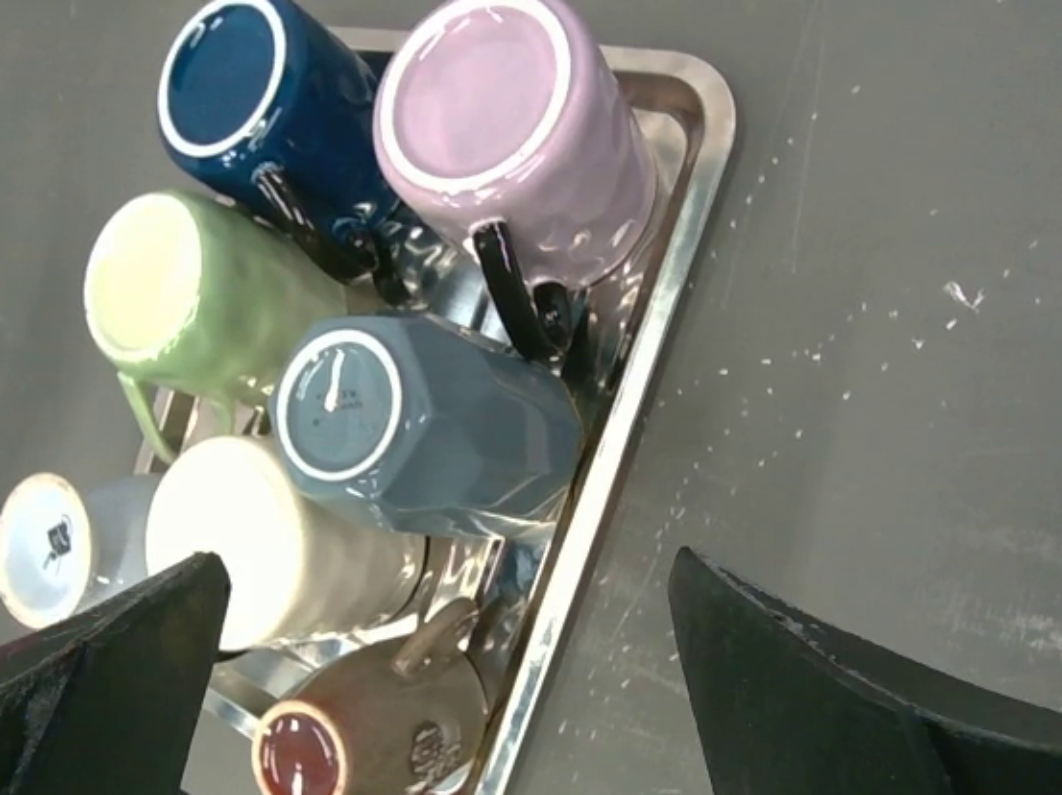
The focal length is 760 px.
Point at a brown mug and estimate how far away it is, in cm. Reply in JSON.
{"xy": [371, 730], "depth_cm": 26.6}
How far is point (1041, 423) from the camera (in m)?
0.244
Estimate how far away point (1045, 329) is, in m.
0.245
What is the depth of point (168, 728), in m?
0.119
